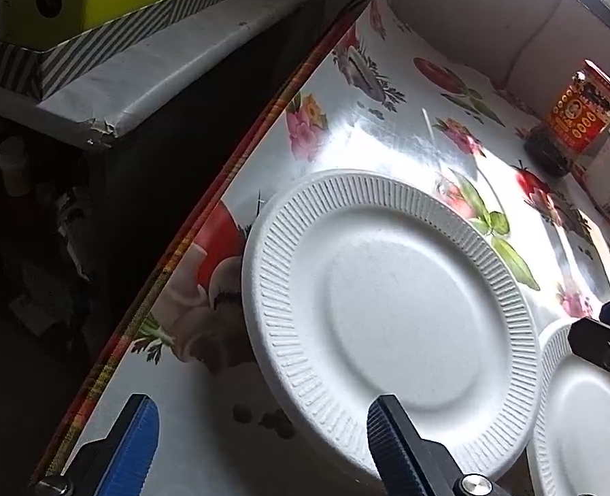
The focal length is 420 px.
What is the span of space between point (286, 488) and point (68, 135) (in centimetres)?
23.0

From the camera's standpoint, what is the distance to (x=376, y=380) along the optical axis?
0.582 ft

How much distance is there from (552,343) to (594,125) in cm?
28.1

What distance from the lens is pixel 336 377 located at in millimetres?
165

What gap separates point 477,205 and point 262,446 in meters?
0.24

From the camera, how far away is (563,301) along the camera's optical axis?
279mm

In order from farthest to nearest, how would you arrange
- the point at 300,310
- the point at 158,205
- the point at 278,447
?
the point at 158,205 → the point at 300,310 → the point at 278,447

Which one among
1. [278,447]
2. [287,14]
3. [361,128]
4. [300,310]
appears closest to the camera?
[278,447]

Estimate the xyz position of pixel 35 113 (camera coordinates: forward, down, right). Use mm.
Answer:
(218, -92, -168)

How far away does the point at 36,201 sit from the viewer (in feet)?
1.56

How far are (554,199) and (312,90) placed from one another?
284 mm

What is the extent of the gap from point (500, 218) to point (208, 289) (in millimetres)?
238

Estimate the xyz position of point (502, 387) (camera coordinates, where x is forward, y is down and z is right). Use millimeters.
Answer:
(195, 70, 107)

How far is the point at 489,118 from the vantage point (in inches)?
17.31

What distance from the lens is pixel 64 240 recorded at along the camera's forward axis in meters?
0.45

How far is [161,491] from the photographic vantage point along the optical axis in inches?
4.82

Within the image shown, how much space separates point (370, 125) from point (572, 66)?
462 mm

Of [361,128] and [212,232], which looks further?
[361,128]

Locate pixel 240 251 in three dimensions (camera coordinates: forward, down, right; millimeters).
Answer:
(191, 1, -30)

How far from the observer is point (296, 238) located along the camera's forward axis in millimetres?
193

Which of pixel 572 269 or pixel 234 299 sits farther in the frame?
pixel 572 269

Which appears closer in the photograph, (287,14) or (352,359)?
(352,359)

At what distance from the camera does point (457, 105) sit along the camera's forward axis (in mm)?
414
